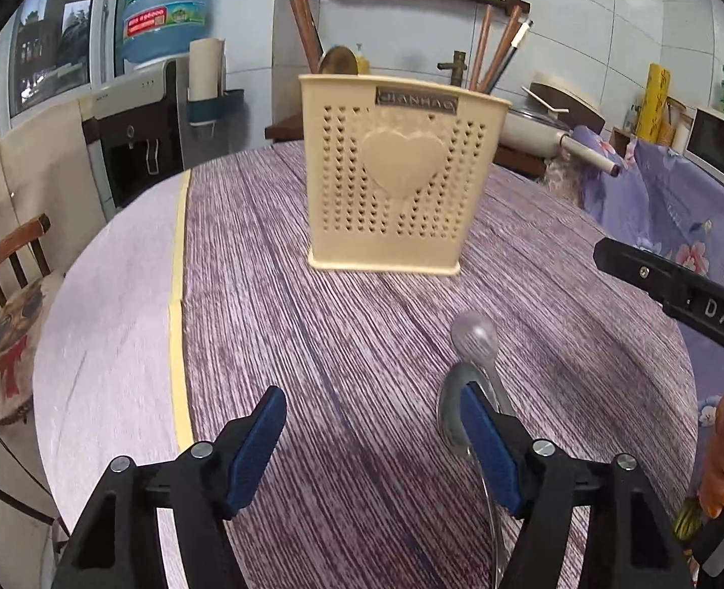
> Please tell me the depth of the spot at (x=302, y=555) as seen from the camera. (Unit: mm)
That's 100 millimeters.
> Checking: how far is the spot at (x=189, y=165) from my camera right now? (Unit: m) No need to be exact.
Around 0.68 meters.
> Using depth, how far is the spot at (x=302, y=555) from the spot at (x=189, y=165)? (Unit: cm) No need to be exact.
Close to 86 centimeters.
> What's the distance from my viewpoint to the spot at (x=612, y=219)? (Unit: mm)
Approximately 621 millimeters.
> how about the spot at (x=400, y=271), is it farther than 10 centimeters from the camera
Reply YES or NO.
YES
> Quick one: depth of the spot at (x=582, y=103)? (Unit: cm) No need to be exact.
Maybe 68 centimeters.
